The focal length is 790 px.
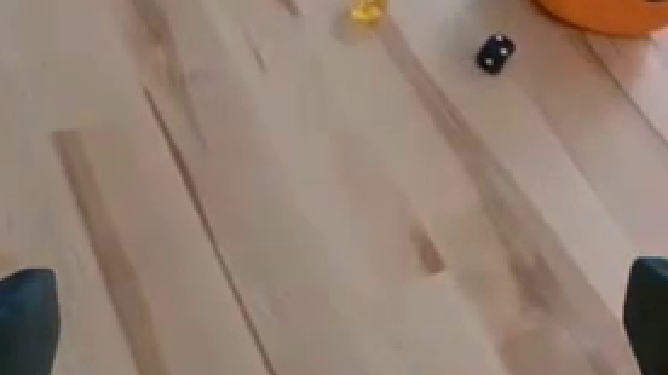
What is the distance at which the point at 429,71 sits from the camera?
38.3 centimetres

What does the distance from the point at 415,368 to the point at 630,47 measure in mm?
227

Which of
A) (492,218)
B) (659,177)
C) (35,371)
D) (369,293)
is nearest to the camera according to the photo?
(35,371)

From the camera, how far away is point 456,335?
31.6 cm

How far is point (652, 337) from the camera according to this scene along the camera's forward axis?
10.6 cm

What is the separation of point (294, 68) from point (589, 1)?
0.518 feet

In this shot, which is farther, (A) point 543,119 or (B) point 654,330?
(A) point 543,119

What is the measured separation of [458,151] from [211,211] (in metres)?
0.118

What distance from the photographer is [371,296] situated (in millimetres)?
315

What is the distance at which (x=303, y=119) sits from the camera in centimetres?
35.1

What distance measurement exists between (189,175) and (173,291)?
0.052 metres

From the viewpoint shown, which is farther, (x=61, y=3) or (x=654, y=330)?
(x=61, y=3)

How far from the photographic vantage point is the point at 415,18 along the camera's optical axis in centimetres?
39.9

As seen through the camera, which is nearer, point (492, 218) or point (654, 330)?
point (654, 330)

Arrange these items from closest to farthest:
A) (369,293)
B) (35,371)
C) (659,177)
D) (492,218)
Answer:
(35,371), (369,293), (492,218), (659,177)

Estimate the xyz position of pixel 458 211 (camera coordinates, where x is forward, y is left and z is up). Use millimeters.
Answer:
(346, -53, -10)

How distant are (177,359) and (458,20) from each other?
0.741 ft

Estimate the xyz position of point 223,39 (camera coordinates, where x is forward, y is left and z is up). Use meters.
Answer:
(0.362, 0.051, 0.068)

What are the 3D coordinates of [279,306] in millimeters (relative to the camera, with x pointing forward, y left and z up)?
(303, 21, -45)

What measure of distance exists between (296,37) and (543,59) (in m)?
0.128

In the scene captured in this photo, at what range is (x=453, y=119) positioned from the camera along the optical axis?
37.2 centimetres

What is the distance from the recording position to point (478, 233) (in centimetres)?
34.3

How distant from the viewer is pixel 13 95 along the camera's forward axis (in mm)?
321
